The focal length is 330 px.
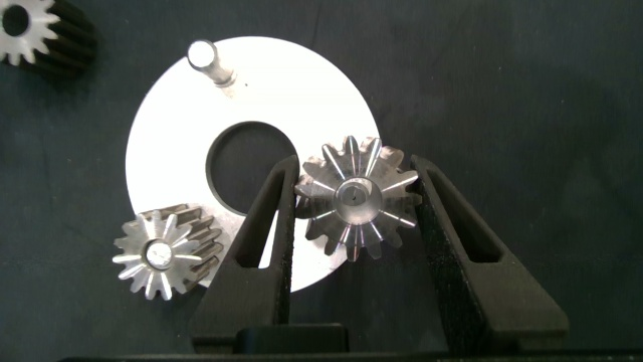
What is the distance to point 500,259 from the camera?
7.7cm

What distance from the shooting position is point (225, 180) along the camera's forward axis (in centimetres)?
18.0

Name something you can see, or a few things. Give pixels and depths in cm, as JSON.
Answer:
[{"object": "disc", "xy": [172, 141], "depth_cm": 17.6}, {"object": "bare pin", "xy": [201, 52], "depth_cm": 14.6}, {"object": "seated gear", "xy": [160, 254], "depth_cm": 15.1}]

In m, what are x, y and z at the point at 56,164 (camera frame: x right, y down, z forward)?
(-0.155, -0.010, 0.186)

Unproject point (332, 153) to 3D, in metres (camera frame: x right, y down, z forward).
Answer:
(0.002, -0.009, 0.106)

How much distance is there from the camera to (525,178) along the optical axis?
0.569 feet

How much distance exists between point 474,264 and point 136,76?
7.55 inches

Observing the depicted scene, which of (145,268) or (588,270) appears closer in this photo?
(145,268)

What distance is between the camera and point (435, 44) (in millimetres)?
173

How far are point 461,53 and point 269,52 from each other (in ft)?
0.33

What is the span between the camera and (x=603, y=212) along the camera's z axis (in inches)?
6.80

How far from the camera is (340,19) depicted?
17.5 centimetres

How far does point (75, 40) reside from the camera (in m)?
0.17

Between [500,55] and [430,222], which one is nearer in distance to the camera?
[430,222]

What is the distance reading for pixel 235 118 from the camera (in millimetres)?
174

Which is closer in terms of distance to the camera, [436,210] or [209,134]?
[436,210]

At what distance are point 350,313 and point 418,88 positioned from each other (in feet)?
0.42

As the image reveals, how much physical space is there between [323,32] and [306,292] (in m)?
0.14
